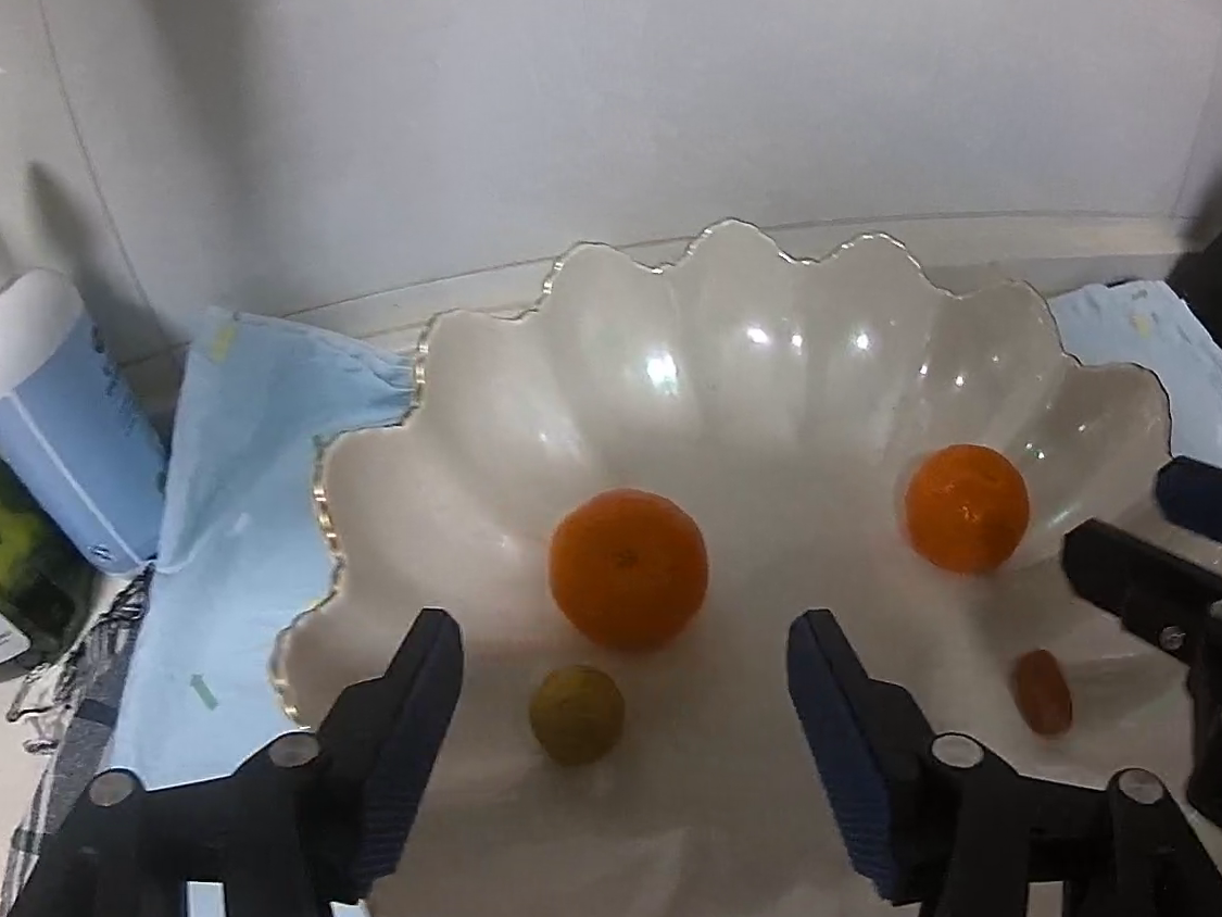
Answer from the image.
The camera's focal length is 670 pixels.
Before I do anything, I need to know how wide the small orange-brown fruit at x=629, y=573 is.
Answer:
1.8 in.
Compare the depth of the white scalloped bowl at x=671, y=891 and the small orange-brown fruit at x=629, y=573. Which is farther?
Answer:
The small orange-brown fruit.
